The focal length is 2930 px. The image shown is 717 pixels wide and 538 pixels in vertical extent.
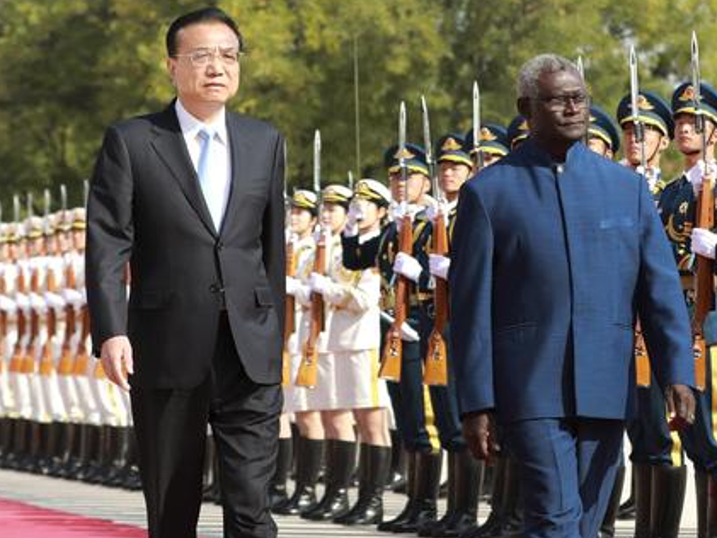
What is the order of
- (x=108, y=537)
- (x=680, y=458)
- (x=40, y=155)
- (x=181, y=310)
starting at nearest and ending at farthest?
(x=181, y=310), (x=680, y=458), (x=108, y=537), (x=40, y=155)

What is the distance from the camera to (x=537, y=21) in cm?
3851

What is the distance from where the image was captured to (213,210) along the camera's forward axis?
326 inches

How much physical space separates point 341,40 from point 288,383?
2204 centimetres

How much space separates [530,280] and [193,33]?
1.18m

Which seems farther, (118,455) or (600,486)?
(118,455)

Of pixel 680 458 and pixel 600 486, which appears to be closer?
pixel 600 486

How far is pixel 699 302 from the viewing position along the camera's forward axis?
12.5 meters

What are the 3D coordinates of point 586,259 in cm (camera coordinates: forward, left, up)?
(829, -65, 3)

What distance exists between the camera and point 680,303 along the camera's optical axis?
27.4 feet

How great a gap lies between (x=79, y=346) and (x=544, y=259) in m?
15.1

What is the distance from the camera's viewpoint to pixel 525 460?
8236mm

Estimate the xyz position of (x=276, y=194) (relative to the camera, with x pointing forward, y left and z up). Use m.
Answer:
(8.38, 0.23, 0.21)

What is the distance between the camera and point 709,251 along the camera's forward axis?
40.2 ft

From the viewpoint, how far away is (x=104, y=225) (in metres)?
8.21

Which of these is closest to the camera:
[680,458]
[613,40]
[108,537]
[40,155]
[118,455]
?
[680,458]

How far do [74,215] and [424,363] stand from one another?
9.33 meters

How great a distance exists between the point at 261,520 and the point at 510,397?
80 centimetres

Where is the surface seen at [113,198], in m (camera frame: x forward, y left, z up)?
(8.23, 0.69, 0.20)

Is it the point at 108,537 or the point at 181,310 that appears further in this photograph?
the point at 108,537

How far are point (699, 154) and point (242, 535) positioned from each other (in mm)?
5063

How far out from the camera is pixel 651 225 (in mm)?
8395

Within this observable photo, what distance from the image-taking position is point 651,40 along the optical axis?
133 feet
